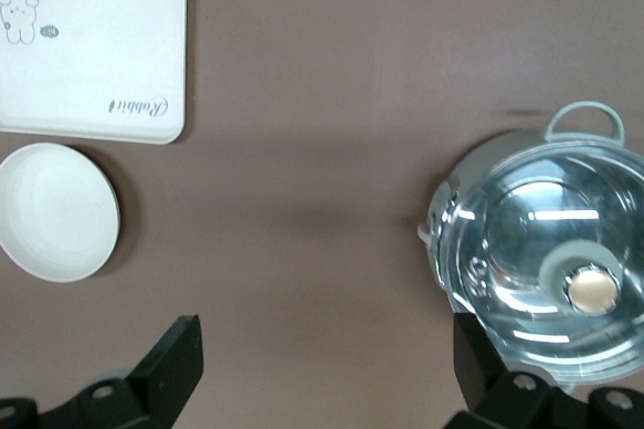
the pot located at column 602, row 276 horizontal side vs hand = right
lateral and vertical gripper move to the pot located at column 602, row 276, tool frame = right 22 cm; down 6 cm
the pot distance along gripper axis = 18 cm
